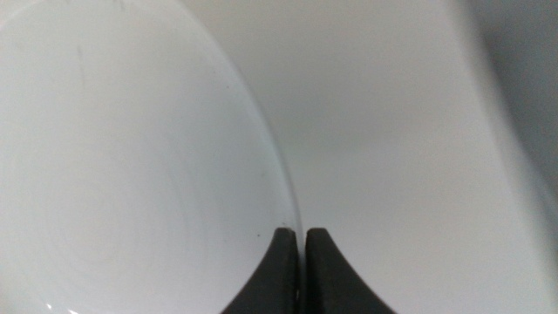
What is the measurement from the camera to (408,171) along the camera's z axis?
22.4 cm

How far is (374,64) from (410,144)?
0.05 meters

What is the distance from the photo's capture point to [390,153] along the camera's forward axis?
0.23 metres

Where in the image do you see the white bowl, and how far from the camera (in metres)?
[131, 174], 0.141 metres

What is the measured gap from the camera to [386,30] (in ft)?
0.73

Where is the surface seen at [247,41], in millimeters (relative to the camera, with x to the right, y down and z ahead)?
(-20, -73, 251)

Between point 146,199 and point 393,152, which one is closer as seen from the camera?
point 146,199

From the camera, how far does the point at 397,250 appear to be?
0.747 ft

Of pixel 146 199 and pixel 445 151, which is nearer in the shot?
pixel 146 199

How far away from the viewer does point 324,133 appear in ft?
0.78

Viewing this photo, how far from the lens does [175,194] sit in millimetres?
140

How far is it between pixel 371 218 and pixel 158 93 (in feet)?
0.49

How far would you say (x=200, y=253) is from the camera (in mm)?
142

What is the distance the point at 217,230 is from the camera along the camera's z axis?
14.0 cm

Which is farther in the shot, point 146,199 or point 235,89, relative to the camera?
point 235,89

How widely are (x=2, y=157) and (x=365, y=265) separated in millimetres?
188

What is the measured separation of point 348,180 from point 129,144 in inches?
5.34

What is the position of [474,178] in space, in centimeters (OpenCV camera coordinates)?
(10.5, 1.2, 21.3)
